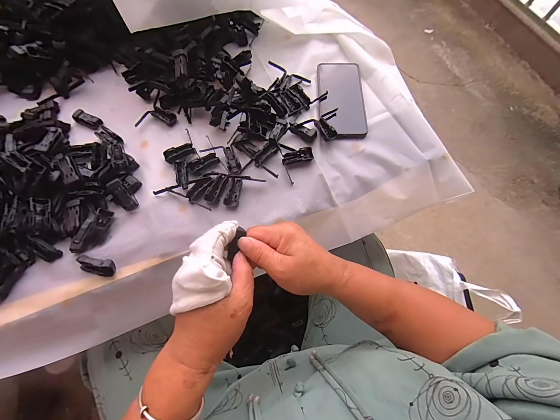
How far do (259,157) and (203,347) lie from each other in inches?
10.89

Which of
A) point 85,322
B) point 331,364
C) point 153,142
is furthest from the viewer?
point 153,142

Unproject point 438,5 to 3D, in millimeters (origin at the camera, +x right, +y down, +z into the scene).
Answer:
(910, -1176, 1534)

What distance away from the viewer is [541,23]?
47.66 inches

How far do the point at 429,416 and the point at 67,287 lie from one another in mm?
415

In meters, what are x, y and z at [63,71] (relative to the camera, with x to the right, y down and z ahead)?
(-0.370, -0.236, 0.454)

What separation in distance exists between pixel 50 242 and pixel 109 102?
0.267m

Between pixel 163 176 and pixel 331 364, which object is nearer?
pixel 331 364

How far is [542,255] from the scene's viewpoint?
0.919 metres

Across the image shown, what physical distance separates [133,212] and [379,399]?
1.234 feet

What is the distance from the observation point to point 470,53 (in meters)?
1.350

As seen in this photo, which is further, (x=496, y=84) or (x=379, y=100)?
(x=496, y=84)

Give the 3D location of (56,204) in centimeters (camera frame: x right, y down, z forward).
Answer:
(-31.1, -0.8, 37.0)

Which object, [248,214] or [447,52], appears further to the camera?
[447,52]

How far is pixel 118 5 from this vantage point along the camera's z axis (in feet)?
1.234

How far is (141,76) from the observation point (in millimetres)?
480

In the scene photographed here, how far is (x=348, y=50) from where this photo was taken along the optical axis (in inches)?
19.95

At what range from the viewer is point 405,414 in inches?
7.92

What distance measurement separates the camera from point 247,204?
0.397 metres

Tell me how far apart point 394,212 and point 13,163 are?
0.551 meters

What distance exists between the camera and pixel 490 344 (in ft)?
0.844

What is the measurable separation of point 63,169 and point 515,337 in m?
0.562

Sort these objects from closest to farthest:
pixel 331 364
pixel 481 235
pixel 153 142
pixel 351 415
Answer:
pixel 351 415
pixel 331 364
pixel 153 142
pixel 481 235
